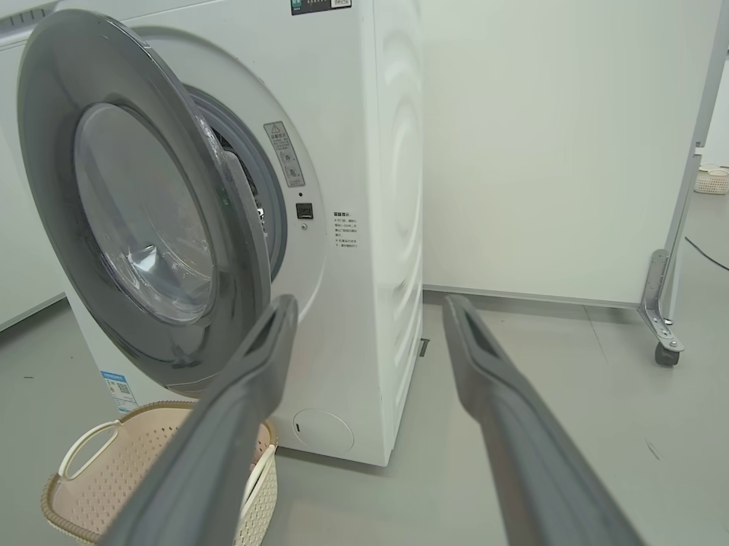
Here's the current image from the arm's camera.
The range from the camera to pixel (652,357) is 0.82m.
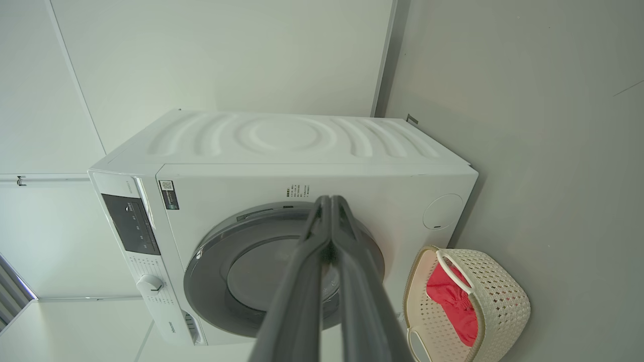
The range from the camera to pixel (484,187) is 0.54m.
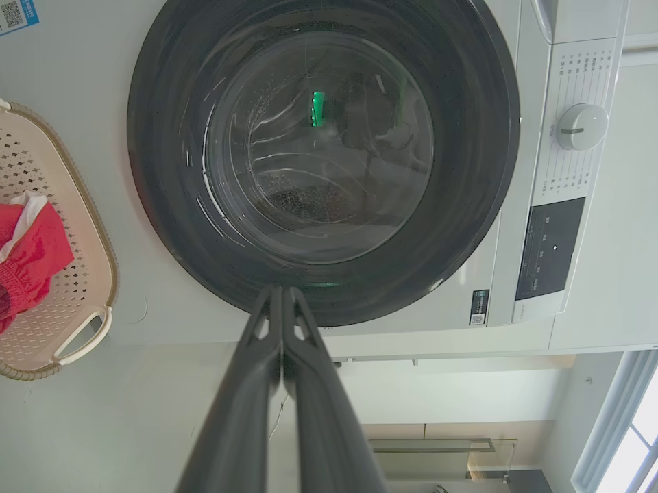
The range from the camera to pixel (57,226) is 0.36m.
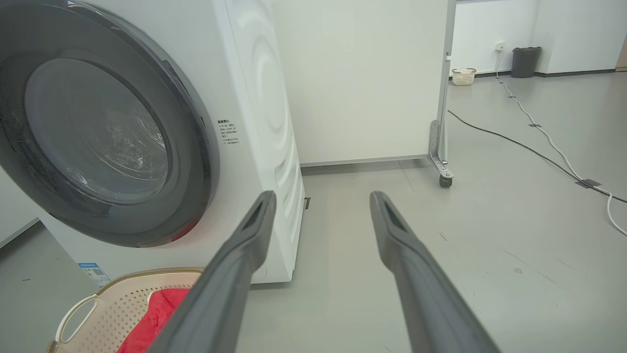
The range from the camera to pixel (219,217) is 0.50m.
